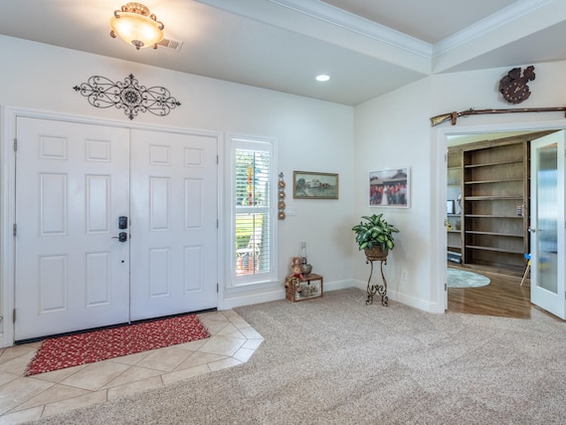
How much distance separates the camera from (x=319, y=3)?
275 cm

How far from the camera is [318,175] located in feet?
14.5

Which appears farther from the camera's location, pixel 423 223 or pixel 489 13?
pixel 423 223

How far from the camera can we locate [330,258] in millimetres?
4534

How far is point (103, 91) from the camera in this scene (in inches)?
124

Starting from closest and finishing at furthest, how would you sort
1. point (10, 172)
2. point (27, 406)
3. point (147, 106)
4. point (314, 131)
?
point (27, 406), point (10, 172), point (147, 106), point (314, 131)

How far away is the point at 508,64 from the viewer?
130 inches

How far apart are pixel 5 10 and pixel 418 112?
4049 millimetres

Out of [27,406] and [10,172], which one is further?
[10,172]

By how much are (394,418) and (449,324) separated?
5.87 feet

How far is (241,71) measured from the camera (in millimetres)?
3442

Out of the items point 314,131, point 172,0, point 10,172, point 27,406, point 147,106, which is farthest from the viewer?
point 314,131

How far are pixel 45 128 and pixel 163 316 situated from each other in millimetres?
2199

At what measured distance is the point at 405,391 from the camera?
2.07m

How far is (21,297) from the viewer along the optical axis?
283 cm

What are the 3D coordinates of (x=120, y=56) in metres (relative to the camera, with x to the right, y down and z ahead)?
(-1.64, -1.58, 3.14)

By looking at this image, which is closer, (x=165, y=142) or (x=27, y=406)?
(x=27, y=406)

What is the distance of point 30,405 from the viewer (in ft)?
6.38

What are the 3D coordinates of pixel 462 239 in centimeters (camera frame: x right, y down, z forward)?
(371, 56, 641)

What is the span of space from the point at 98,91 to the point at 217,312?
8.81 ft

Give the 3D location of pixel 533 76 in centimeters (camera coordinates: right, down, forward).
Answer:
(264, -143, 325)

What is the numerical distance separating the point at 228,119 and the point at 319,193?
1.61 m

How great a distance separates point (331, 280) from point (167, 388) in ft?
9.38
